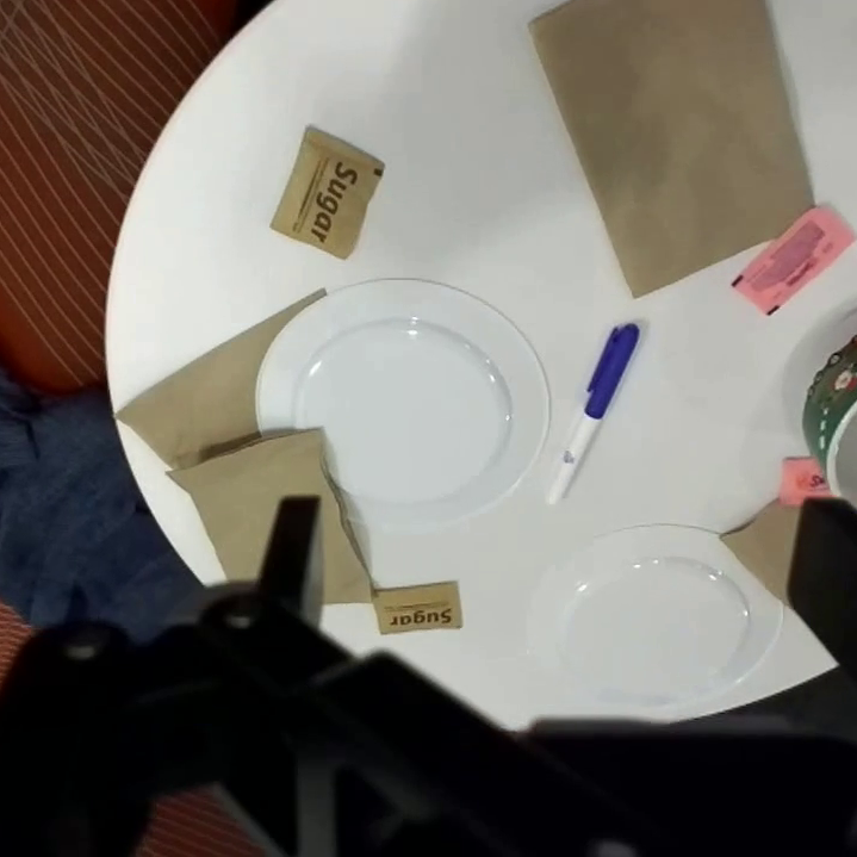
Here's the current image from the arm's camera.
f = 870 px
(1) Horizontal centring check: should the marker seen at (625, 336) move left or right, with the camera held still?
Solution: left
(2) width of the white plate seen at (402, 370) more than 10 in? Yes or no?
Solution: no
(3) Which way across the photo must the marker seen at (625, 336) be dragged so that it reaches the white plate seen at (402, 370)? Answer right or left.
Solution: left
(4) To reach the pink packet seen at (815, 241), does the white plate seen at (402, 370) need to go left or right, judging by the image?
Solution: right
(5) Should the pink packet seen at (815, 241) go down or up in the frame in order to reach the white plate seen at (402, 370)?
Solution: down
